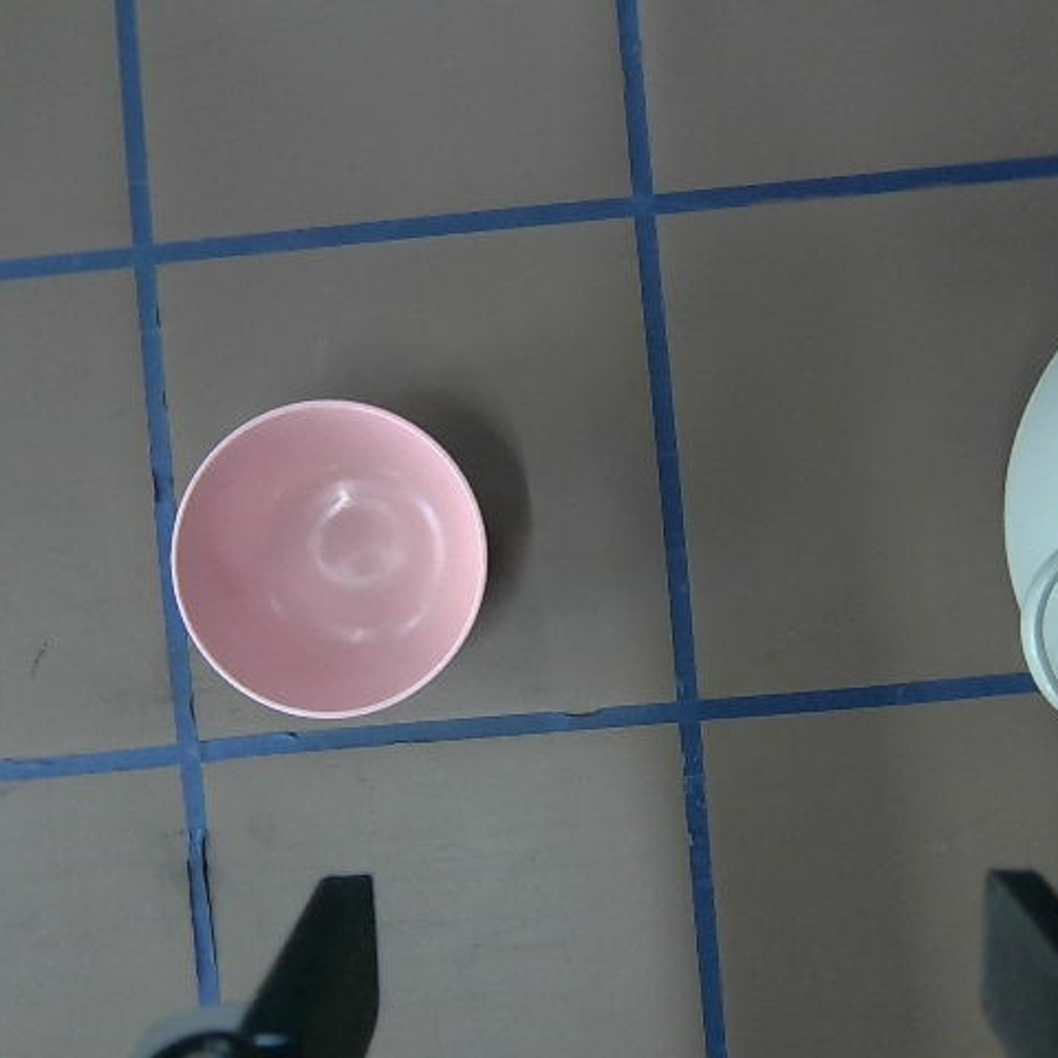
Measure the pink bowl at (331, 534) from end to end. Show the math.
Physical span ≈ 13.4 cm
Endpoints: (329, 402), (329, 717)
Span in pixels = 717 - 402 = 315 px
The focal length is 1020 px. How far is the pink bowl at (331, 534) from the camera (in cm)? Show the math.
Depth = focal length * physical span / span in pixels = 1020 * 13.4 / 315 = 43.4 cm
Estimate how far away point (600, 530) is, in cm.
48.1
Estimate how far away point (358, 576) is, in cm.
48.0
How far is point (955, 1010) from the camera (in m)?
0.477
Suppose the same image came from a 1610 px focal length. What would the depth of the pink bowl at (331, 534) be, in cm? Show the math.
Depth = focal length * physical span / span in pixels = 1610 * 13.4 / 315 = 68.5 cm
